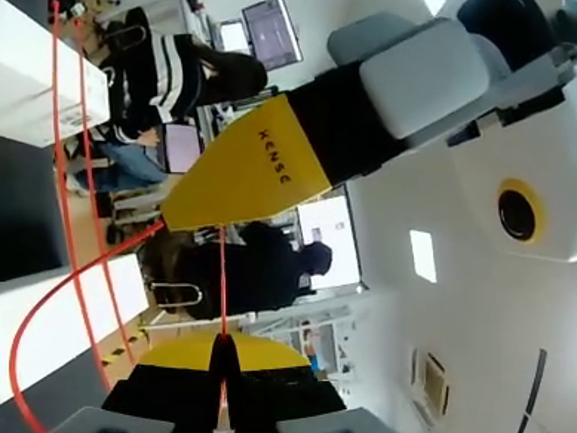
Q1. If I'm looking through this camera, how far away is the point at x=367, y=325 (meters)?
A1. I'd say 4.53 m.

Q2. Depth reading at the point at x=227, y=68 (meters)?
A2. Its depth is about 1.01 m.

Q3. What's the length of the vector from the point at x=195, y=9 to the point at x=315, y=45 (meters)?
A3. 3.13 m or so.

Q4. What distance is the point at x=246, y=364 from the camera at (meters)?
A4. It's 0.08 m away.

Q5. Which has the larger depth value, the point at x=195, y=9 or the point at x=353, y=344?
A5. The farther one is the point at x=353, y=344.

Q6. Check whether the distance from the camera to the point at x=315, y=45 is below 7 m.
A6. yes

Q7. What distance separates the point at x=344, y=313 from the camera (meters)?
A7. The point at x=344, y=313 sits about 4.55 m away.

Q8. Please estimate how far the point at x=353, y=344 lies from the point at x=367, y=325. Measure in meters.
A8. It's about 0.35 m.

